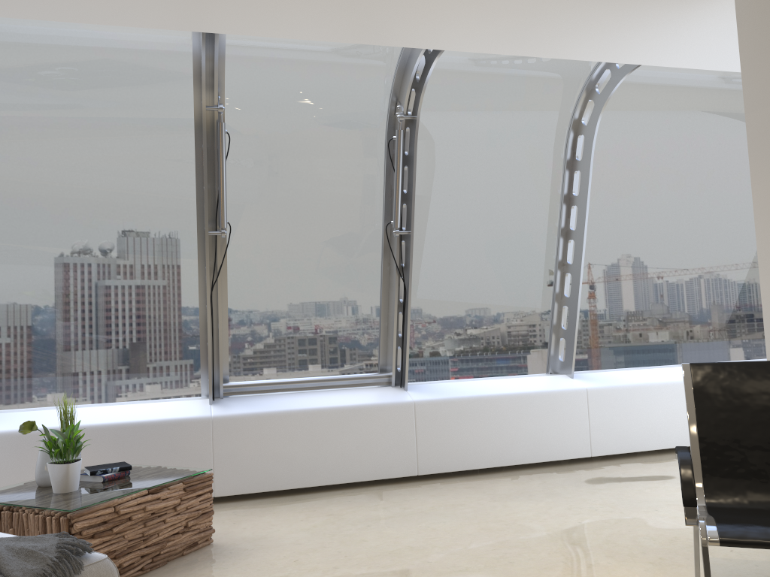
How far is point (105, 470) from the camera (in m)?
3.73
